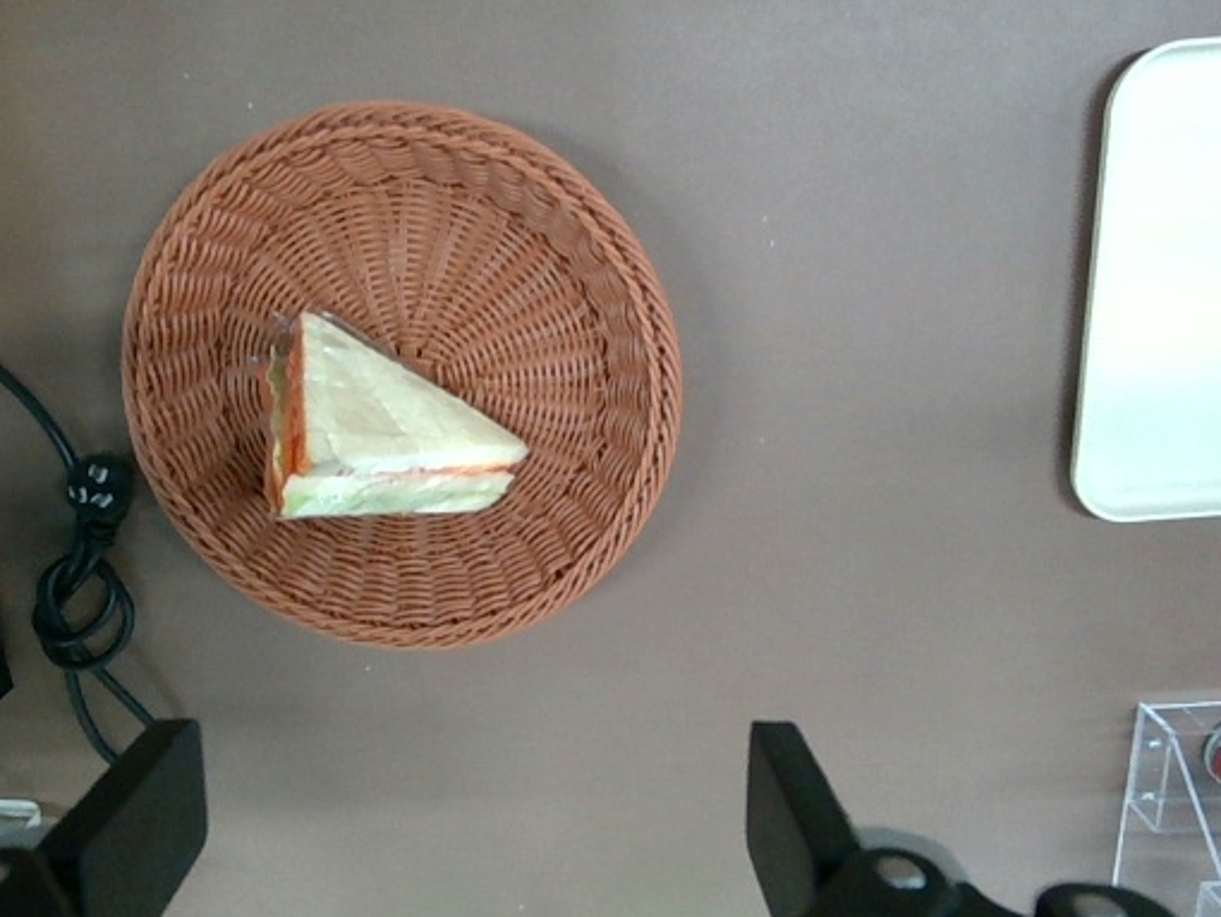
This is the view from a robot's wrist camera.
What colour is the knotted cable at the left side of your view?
Black
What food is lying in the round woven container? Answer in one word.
Sandwich
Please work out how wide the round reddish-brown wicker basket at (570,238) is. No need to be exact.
293 millimeters
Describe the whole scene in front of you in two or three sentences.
A wedge-shaped sandwich in clear wrapping lies in a round reddish-brown wicker basket on a greyish-brown surface. A knotted black cable is to the left, part of a white tray is at the right edge, and a clear plastic structure is in the lower right corner. My two dark gripper fingers show at the bottom of the view.
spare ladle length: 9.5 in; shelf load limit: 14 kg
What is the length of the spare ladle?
The spare ladle is 9.5 in long.
